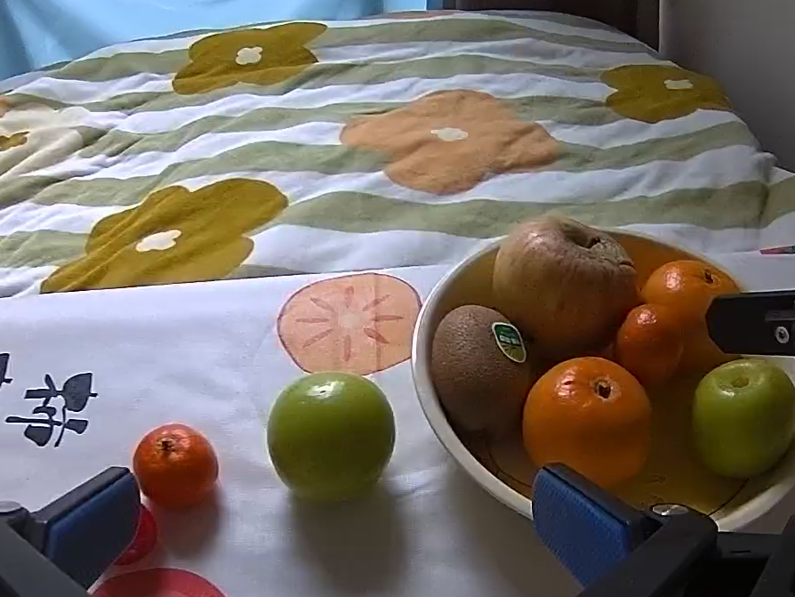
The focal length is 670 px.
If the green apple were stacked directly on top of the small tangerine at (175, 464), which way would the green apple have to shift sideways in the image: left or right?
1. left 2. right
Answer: 1. left
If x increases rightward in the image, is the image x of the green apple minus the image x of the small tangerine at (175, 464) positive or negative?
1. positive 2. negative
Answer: 1. positive
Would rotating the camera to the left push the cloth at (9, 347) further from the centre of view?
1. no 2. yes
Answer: 1. no
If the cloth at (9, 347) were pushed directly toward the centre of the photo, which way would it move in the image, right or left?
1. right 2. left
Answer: 1. right
